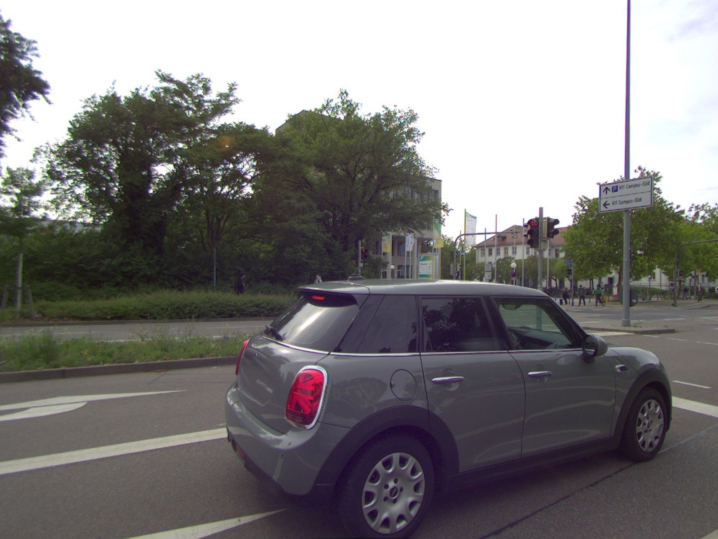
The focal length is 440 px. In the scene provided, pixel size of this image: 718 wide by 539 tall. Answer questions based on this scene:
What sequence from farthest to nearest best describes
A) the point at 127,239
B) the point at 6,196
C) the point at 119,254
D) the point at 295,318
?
1. the point at 127,239
2. the point at 119,254
3. the point at 6,196
4. the point at 295,318

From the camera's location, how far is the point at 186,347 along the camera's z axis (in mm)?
7611

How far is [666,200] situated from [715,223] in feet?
86.5

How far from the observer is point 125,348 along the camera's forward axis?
7.19 meters

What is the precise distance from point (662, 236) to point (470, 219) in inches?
740

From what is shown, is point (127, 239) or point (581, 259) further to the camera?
point (581, 259)

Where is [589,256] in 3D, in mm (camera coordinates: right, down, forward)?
(22000, -1184, 41851)

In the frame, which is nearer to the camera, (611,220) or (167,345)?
(167,345)

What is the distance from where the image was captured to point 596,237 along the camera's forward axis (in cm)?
4073

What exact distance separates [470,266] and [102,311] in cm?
6600

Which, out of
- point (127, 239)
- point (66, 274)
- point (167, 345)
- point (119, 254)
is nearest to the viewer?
point (167, 345)

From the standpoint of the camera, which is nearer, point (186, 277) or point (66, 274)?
point (66, 274)

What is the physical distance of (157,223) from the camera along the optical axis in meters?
25.5

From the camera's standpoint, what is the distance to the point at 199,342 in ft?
25.4

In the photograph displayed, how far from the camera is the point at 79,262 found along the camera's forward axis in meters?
20.9

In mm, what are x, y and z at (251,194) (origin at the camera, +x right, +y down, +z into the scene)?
(-7778, -5225, 32136)

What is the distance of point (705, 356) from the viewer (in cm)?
845

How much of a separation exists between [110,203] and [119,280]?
3731mm

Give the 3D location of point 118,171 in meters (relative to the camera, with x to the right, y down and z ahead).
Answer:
(-11.81, -4.63, 21.98)

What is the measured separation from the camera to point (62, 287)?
67.4 ft

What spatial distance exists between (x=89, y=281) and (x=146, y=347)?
1765cm

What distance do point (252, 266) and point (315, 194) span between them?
31.0 ft

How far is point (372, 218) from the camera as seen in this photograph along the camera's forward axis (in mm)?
33333
